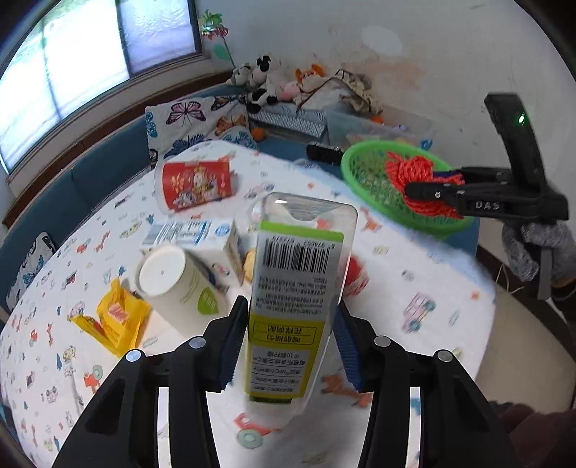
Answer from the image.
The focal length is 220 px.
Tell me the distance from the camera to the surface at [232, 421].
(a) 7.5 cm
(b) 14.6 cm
b
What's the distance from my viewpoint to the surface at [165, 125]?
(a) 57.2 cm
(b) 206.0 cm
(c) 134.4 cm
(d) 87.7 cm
d
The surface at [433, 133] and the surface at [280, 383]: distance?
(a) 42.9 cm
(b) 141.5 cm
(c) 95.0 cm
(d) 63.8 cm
c
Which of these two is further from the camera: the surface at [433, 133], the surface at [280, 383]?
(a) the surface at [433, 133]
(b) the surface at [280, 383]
a
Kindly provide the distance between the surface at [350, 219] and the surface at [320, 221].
1.3 cm
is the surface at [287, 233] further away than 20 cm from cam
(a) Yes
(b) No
b
